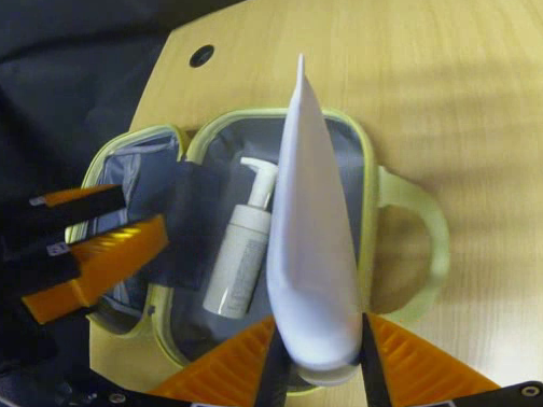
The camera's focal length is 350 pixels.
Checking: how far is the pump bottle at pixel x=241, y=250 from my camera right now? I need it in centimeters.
It's roughly 33.6 cm from the lens.
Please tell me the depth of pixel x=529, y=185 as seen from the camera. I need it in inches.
That's 10.2 in.
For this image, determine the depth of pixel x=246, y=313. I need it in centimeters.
Estimated at 33.5 cm.
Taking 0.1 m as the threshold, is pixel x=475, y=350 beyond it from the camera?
yes
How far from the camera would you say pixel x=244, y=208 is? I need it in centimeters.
Approximately 34.7 cm.
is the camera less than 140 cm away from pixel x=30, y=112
yes
